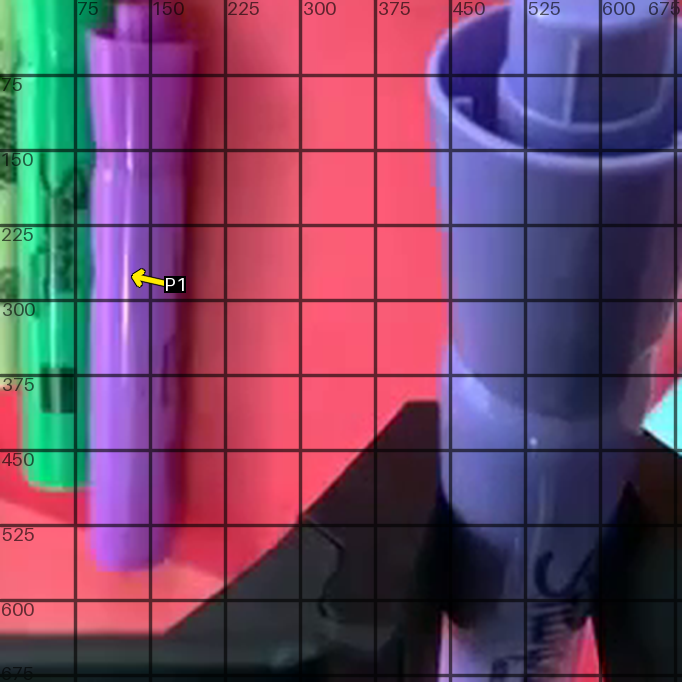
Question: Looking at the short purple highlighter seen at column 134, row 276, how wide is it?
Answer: 0.7 inches

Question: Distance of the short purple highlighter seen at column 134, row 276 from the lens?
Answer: 7.1 inches

